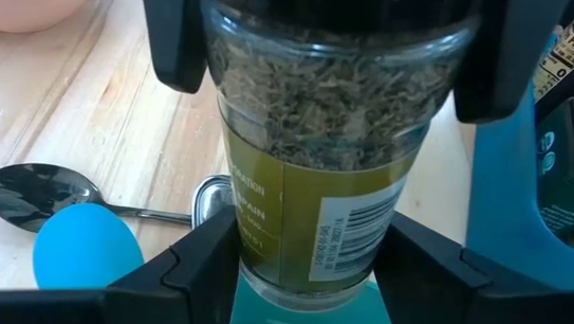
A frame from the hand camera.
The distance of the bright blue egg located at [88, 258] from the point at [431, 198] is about 20.7 centimeters.
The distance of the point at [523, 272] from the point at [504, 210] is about 3.2 centimeters.
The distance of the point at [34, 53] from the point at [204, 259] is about 27.1 centimeters.
